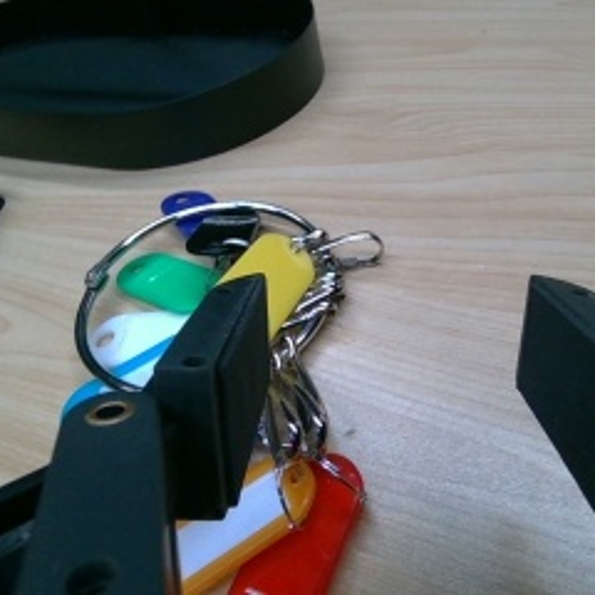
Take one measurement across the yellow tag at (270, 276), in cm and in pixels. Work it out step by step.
Physical span ≈ 2.1 cm
Edges: (246, 252), (297, 303)
Span in pixels = sqrt((297 - 246)^2 + (303 - 252)^2) = 72 px
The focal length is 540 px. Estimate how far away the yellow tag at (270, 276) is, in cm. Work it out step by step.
Depth = focal length * physical span / span in pixels = 540 * 2.1 / 72 = 15.8 cm
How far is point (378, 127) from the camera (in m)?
0.247
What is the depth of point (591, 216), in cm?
18.6
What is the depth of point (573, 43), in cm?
27.8
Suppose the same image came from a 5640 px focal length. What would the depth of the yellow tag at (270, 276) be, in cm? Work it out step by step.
Depth = focal length * physical span / span in pixels = 5640 * 2.1 / 72 = 164.5 cm
